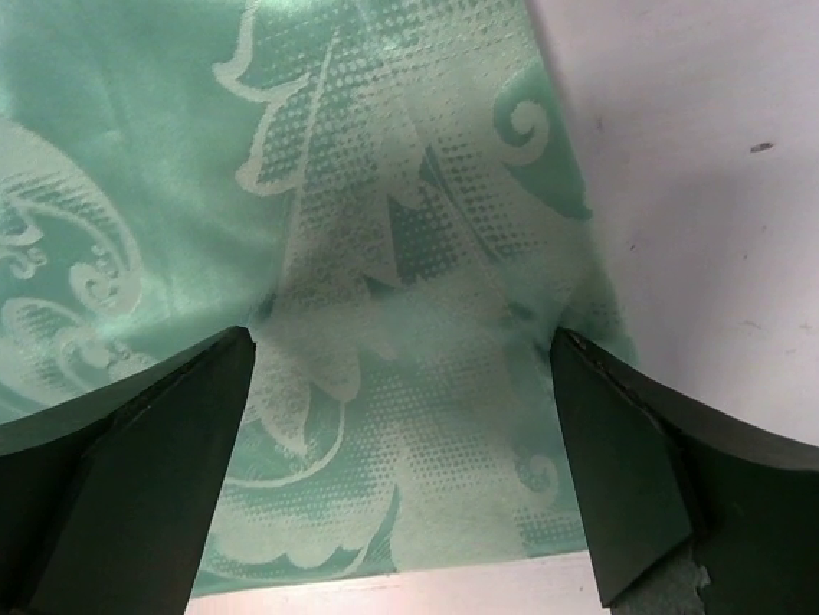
Prompt: Can you confirm the jaws are lined up with the cloth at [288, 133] to within 2.7 centimetres? Return a boolean.
Response: False

Prompt: how much further forward from the fingertips to the cloth
Answer in cm. Write numbers in words.
Response: Three centimetres

